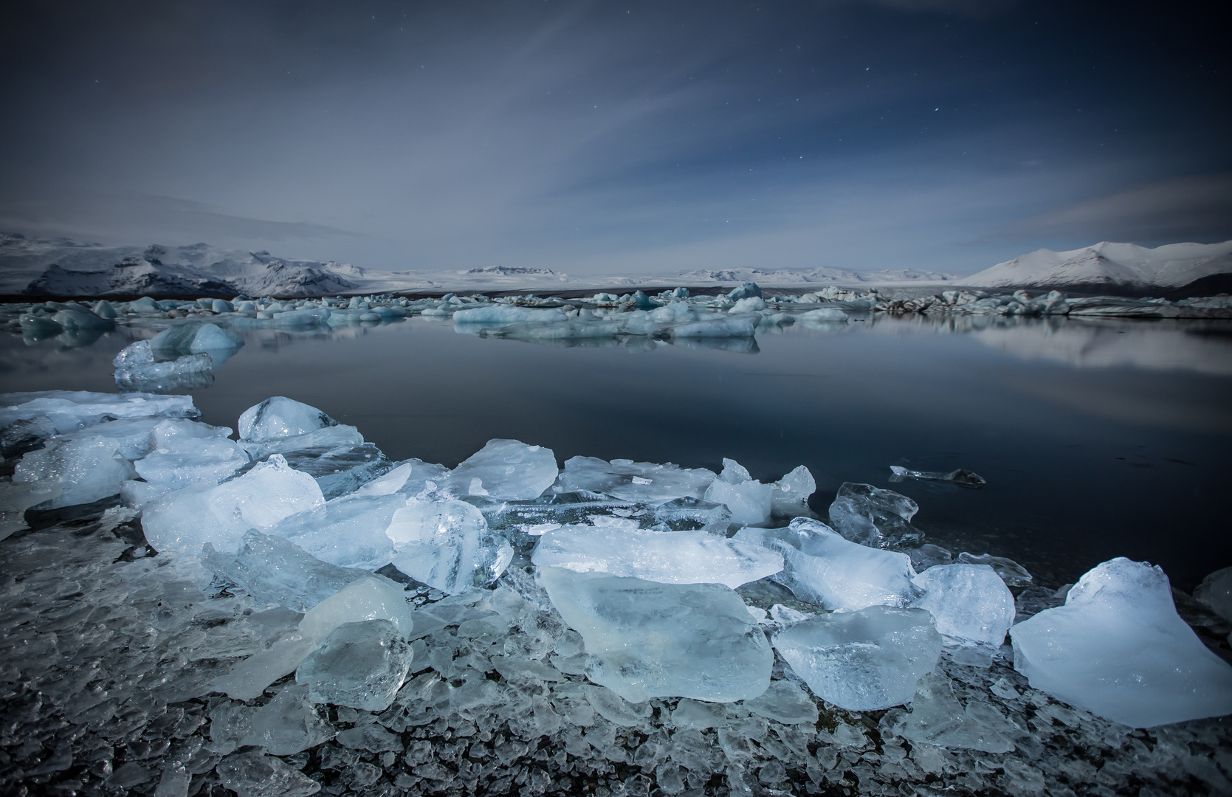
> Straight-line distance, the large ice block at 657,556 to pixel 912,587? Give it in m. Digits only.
0.66
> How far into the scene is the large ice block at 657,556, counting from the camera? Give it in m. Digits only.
1.60
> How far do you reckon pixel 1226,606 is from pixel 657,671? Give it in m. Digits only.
1.47
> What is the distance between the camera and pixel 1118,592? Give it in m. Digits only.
1.34
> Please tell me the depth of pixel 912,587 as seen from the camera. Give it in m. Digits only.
1.49
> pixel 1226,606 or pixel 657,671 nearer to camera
pixel 657,671
